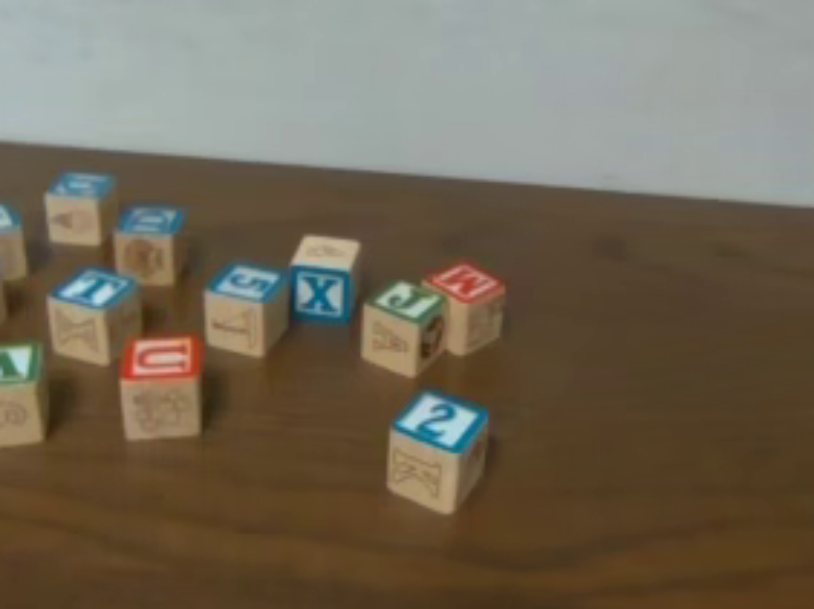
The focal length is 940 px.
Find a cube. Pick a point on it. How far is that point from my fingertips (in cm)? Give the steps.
Where the fingertips would meet: pixel (430, 561), depth ≈ 9.5 cm
Cube: pixel (437, 434), depth ≈ 35.2 cm
Ahead = object depth − fingertip depth = 35.2 − 9.5 = 25.7 cm
Right of the fingertips ≈ 0.2 cm
Down from the fingertips ≈ 4.7 cm
Distance = √(ahead² + right² + down²) = √(25.7² + 0.2² + 4.7²) = 26.1 cm
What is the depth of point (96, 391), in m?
0.41
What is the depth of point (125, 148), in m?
0.64
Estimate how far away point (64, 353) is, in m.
0.43
